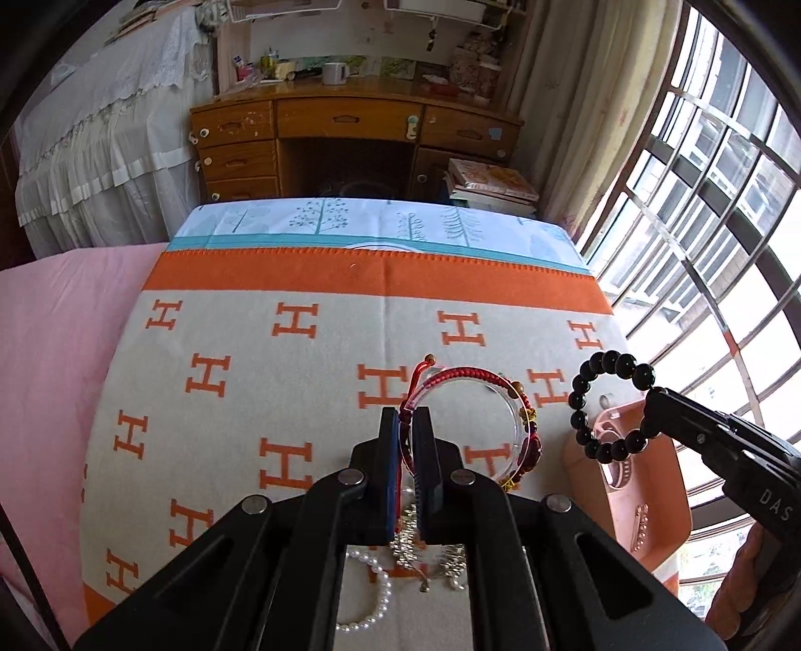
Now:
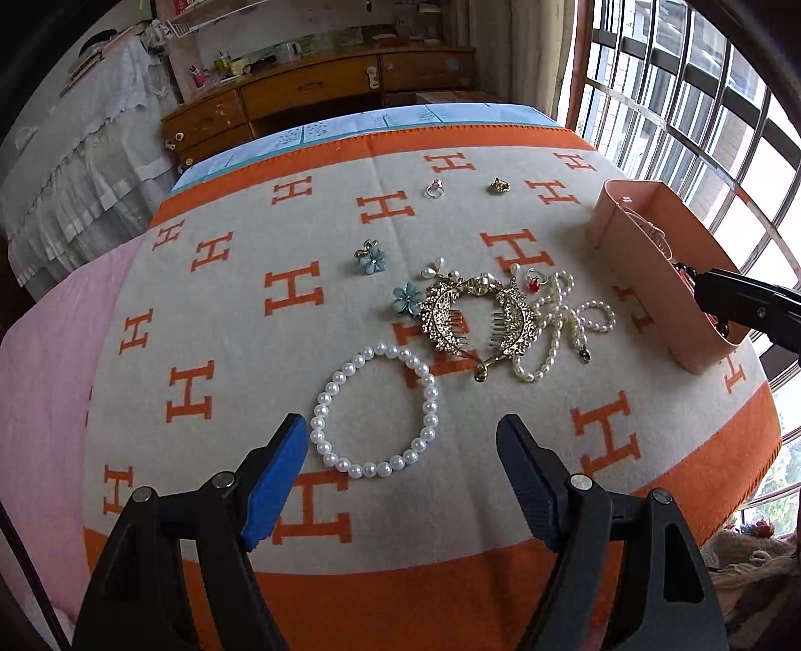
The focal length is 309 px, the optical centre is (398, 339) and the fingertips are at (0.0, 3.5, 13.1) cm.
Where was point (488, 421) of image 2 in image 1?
[421, 615]
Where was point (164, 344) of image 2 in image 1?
[162, 468]
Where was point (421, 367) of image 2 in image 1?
[382, 575]
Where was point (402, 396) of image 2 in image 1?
[364, 587]
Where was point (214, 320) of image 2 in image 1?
[211, 470]
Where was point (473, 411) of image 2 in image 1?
[413, 606]
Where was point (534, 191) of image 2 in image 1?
[532, 387]
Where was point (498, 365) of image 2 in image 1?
[438, 577]
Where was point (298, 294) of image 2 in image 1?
[290, 476]
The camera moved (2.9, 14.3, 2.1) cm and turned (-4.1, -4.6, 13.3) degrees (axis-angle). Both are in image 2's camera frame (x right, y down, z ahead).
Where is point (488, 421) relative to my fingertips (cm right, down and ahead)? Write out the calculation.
In image 1: (421, 615)
Lens distortion: too large to triangulate
Depth ~ 15.9 cm
Right of the camera ~ 4.9 cm
Down from the camera ~ 4.4 cm
From the fingertips = (right, down, depth) - fingertips = (4.9, 4.4, 15.9) - (0.0, 3.5, 13.1) = (4.9, 0.9, 2.8) cm
Is that point where the fingertips would close? no
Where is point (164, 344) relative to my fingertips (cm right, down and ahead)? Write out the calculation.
In image 1: (162, 468)
Lens distortion: too large to triangulate
Depth ~ 20.3 cm
Right of the camera ~ -19.6 cm
Down from the camera ~ 0.4 cm
From the fingertips = (right, down, depth) - fingertips = (-19.6, 0.4, 20.3) - (0.0, 3.5, 13.1) = (-19.6, -3.1, 7.2) cm
Is that point where the fingertips would close? no
